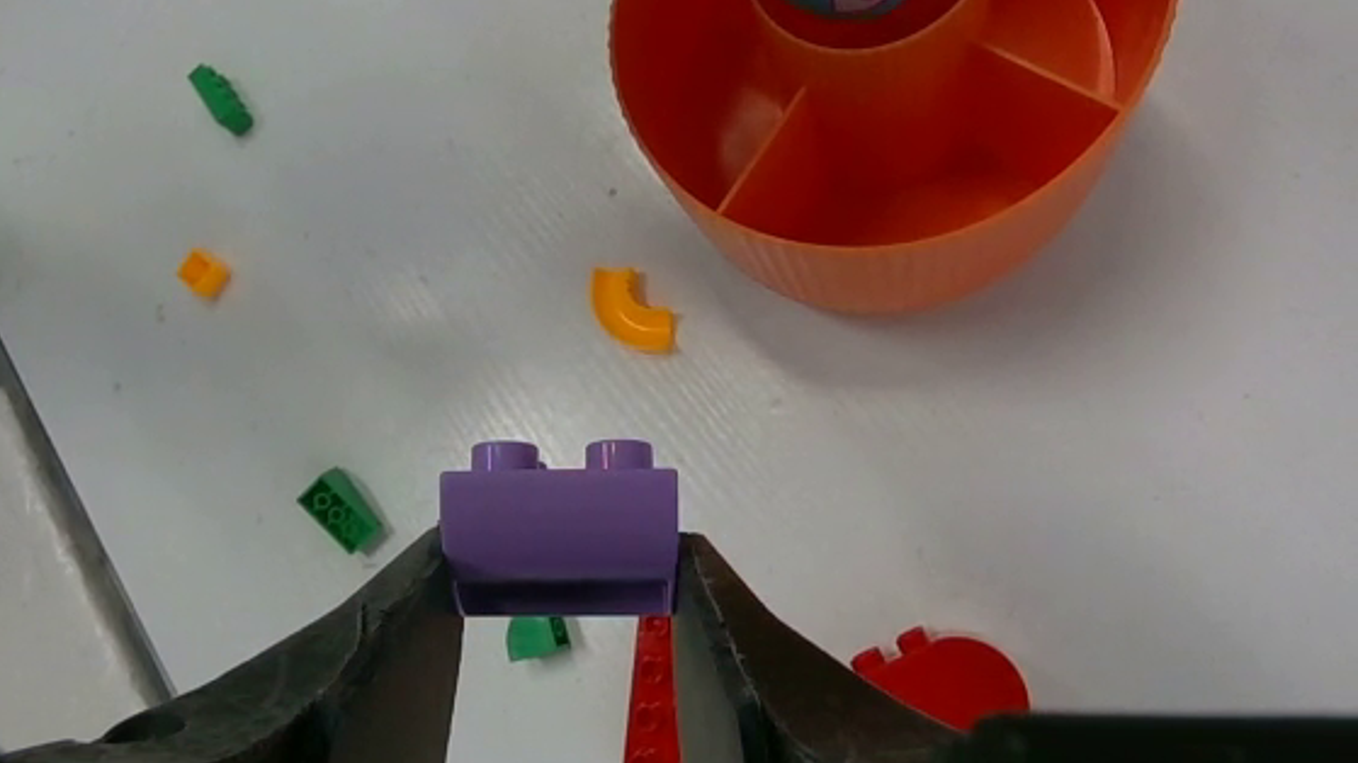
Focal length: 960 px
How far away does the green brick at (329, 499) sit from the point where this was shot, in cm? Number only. 38.2
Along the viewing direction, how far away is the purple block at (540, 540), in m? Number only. 0.125
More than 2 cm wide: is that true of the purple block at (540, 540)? yep
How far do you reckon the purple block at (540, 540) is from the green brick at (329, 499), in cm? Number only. 27.6
